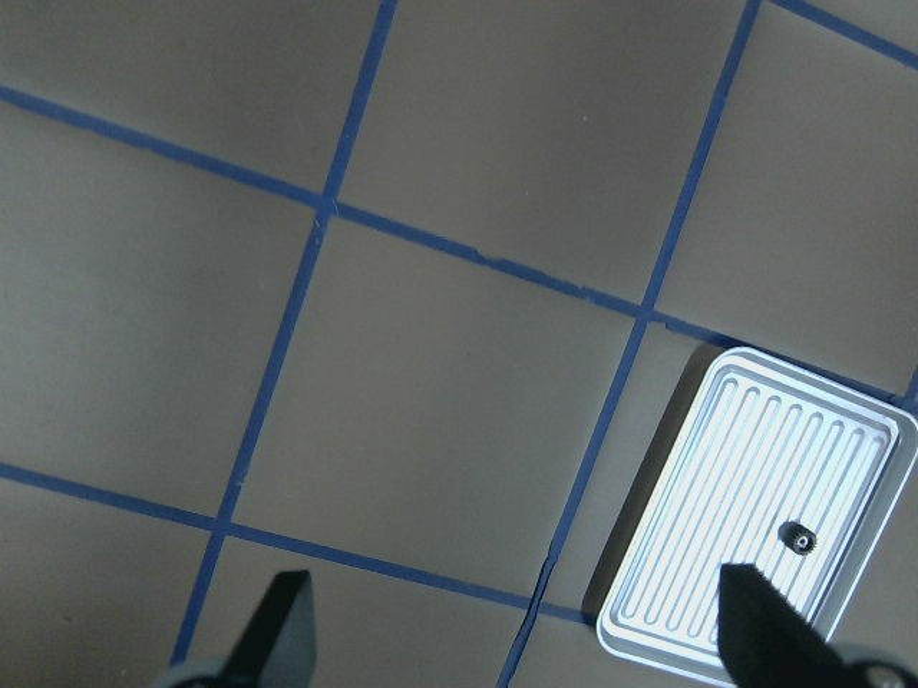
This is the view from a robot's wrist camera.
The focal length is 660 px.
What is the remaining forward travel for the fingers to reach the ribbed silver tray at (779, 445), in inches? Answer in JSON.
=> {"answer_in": 13.8}
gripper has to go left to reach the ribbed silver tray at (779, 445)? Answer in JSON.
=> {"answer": false}
